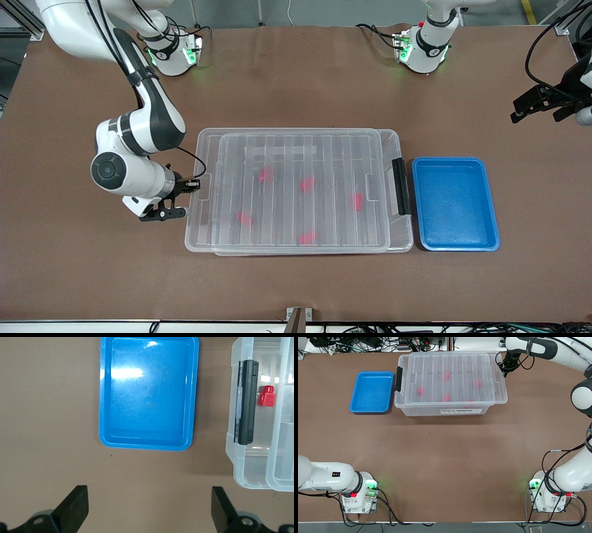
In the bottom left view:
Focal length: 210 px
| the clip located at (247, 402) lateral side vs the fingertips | right |
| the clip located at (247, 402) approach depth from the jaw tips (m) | 0.283 |
